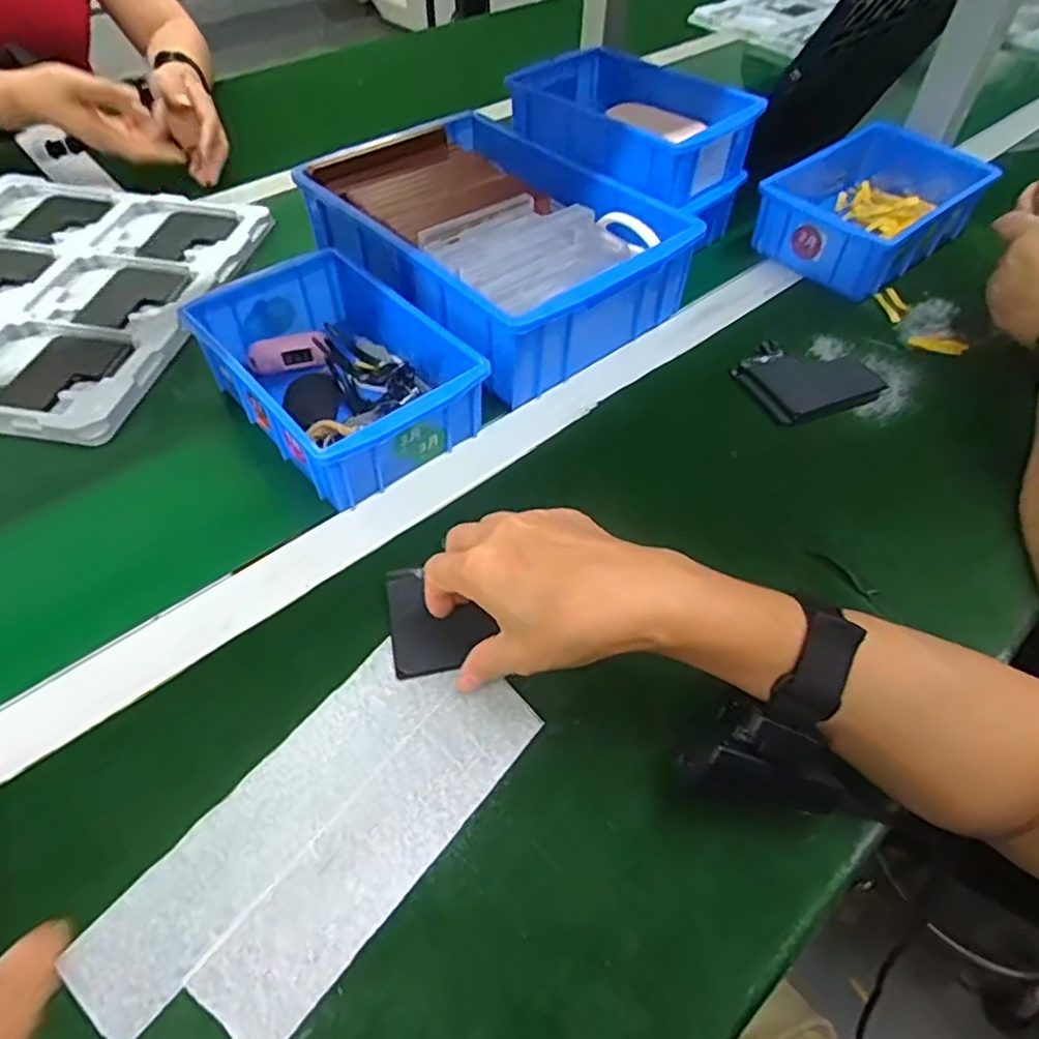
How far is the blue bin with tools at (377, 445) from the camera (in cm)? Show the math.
Edges: (249, 274), (424, 464)
Physical span ≈ 19.0 cm
Span in the image = √((424 − 249)² + (464 − 274)²) = 258 px
Focal length ≈ 680 px
Distance = focal length × physical span / span in the image = 680 × 19.0 / 258 = 50.1 cm
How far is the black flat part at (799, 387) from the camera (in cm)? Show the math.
Edges: (731, 374), (887, 387)
Physical span ≈ 12.9 cm
Span in the image = √((887 − 731)² + (387 − 374)²) = 157 px
Distance = focal length × physical span / span in the image = 680 × 12.9 / 157 = 55.9 cm
